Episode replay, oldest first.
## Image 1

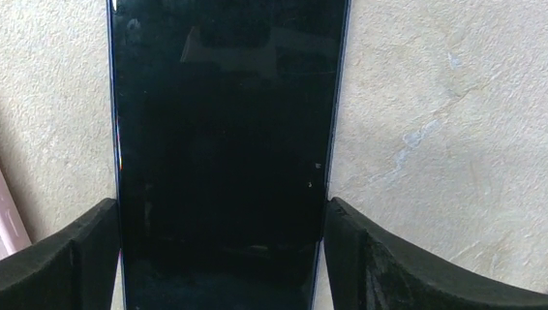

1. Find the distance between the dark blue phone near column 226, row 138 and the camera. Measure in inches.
5.4 in.
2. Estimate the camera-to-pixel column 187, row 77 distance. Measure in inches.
5.1 in.
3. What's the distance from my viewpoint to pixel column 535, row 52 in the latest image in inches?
5.7 in.
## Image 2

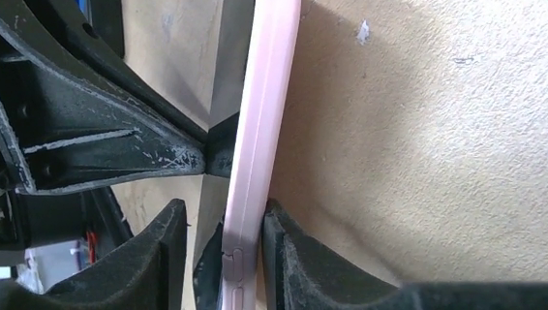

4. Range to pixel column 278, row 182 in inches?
7.2 in.
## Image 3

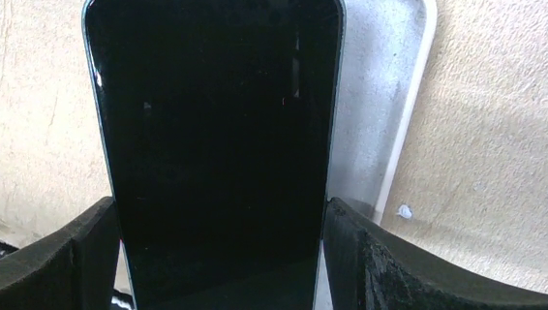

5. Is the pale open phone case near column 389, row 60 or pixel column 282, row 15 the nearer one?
Pixel column 282, row 15.
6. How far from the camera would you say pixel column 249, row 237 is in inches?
5.6 in.
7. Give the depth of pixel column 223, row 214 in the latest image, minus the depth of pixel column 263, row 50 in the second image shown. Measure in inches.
1.0 in.
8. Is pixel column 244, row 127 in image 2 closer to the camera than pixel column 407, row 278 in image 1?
No.
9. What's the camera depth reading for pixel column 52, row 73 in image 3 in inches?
7.0 in.
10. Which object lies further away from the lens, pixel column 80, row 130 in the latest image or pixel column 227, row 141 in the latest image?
Pixel column 80, row 130 in the latest image.
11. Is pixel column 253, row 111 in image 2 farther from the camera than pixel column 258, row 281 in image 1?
No.
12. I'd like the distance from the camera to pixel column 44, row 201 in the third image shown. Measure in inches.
8.4 in.
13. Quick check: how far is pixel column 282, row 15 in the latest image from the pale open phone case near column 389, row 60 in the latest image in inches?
1.7 in.
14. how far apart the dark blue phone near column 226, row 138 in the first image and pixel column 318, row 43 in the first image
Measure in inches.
1.6 in.
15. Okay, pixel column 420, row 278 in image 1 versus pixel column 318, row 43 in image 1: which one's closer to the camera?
Pixel column 420, row 278 in image 1.
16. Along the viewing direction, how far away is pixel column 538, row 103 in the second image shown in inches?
4.1 in.
